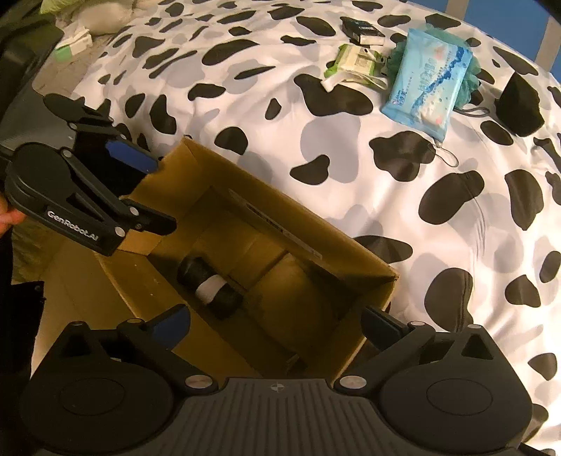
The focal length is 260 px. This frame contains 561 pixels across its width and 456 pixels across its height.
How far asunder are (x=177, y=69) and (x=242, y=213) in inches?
10.35

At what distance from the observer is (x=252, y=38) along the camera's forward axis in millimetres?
339

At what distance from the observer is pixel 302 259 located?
34.1 centimetres

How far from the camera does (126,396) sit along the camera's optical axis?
45 millimetres

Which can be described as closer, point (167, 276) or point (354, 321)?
point (354, 321)

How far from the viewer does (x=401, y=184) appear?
0.755 feet

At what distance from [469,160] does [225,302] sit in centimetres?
34.0

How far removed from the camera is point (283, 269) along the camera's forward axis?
13.96 inches

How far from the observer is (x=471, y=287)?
0.649ft

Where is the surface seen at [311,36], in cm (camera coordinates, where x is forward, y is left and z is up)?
(34.0, -5.9, 35.1)

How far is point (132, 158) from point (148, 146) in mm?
236

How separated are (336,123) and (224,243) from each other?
23.0 centimetres

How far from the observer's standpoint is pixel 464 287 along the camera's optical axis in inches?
7.93

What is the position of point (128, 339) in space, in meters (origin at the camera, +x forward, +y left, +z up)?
(0.072, 0.049, -0.031)

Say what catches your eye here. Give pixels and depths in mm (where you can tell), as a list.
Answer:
- green-and-white pack (354, 61): 278 mm
- open cardboard box (301, 245): 269 mm
- black pouch (518, 105)
- teal mesh sponge (471, 77)
- blue wipes pack (427, 77): 209 mm
- white band (210, 287)

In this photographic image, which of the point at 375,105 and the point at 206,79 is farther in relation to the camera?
the point at 206,79

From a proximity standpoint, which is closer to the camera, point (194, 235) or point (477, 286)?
point (477, 286)

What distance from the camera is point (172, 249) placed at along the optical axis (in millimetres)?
357
